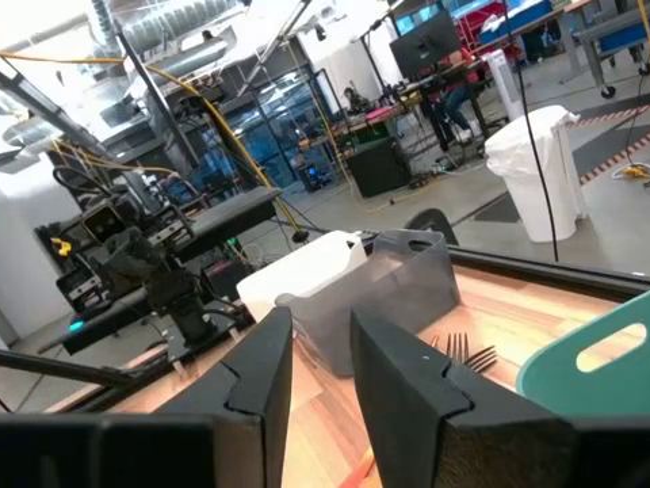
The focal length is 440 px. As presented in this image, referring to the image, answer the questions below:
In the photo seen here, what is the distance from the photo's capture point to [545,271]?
1.552 ft

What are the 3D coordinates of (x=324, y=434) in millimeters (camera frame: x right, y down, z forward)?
(-1, 178, 410)

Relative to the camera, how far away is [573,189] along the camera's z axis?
7.254 ft

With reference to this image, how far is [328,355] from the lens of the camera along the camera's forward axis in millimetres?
461

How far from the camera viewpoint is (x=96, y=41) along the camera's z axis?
3.533m

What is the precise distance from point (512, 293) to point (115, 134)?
15.185ft

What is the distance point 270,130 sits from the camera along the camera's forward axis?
16.058 feet

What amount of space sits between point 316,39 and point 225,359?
209.44 inches

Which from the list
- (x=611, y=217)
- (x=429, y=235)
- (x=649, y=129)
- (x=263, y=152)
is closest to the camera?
(x=429, y=235)

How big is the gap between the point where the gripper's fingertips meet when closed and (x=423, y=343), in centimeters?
3.0

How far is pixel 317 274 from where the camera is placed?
29.62 inches

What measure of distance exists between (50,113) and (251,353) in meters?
3.868

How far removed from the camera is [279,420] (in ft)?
0.266

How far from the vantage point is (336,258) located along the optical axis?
2.466 feet

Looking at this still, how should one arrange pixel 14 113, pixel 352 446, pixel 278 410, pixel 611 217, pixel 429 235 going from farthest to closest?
pixel 14 113 → pixel 611 217 → pixel 429 235 → pixel 352 446 → pixel 278 410

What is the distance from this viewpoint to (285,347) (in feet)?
0.265

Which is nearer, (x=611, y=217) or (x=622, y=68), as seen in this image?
(x=611, y=217)

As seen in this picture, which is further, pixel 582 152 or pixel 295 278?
pixel 582 152

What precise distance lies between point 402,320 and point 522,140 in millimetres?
1847

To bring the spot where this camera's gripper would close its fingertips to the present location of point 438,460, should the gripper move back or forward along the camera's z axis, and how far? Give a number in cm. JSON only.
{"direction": "back", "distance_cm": 4.4}

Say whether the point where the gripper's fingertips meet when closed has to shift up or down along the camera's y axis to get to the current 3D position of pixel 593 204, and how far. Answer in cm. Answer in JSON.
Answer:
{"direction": "up", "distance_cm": 23.6}

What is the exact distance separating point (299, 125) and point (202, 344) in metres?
4.561

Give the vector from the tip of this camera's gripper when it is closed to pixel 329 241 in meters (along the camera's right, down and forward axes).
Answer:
(0.006, -0.023, 0.651)

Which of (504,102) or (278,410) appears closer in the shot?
(278,410)

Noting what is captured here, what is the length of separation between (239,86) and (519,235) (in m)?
3.559

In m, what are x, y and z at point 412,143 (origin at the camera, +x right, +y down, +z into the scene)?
(0.951, -1.114, 4.950)

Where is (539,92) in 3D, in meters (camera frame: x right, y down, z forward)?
(2.250, -1.593, 4.823)
